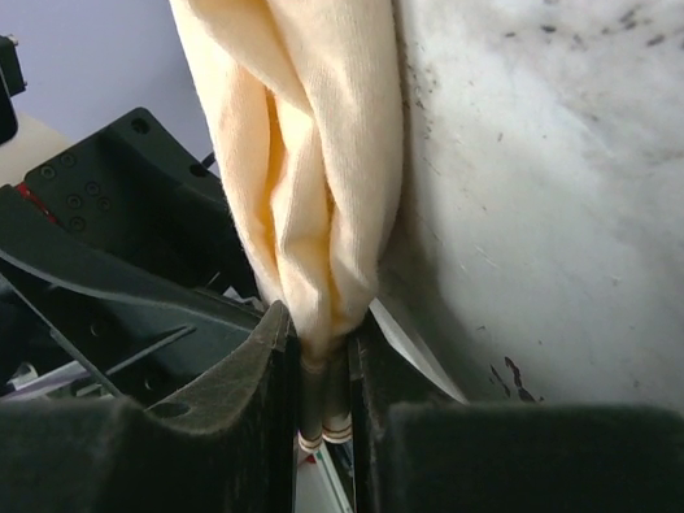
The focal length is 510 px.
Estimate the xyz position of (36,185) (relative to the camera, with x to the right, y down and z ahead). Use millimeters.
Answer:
(-119, -28, 197)

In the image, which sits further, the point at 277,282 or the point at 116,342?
the point at 116,342

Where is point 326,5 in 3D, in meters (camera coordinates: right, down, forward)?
(-0.002, -0.036, 0.072)

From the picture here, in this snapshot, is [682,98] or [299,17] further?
[299,17]

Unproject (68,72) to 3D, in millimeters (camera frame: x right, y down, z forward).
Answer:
(-319, -215, 585)

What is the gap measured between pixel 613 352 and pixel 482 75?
3.7 cm

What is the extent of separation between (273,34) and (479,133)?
0.128ft

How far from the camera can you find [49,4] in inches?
21.45

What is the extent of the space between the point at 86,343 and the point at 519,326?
0.535ft

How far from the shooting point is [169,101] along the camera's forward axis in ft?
2.110

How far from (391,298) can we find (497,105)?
0.345 feet

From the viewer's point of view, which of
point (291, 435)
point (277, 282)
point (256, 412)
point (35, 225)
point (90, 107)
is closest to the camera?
point (256, 412)

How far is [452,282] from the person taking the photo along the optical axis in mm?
103

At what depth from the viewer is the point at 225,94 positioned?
96mm

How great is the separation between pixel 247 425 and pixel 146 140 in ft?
0.612

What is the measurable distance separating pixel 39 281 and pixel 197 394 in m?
0.138

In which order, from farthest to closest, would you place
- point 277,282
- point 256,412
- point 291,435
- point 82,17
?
point 82,17 → point 277,282 → point 291,435 → point 256,412

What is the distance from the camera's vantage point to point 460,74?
65 millimetres

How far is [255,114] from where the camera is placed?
0.098 m

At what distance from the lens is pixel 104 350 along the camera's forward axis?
0.620 ft

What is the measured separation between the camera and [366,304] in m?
0.112

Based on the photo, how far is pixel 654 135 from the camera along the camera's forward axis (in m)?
0.041

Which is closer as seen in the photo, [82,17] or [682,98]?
[682,98]
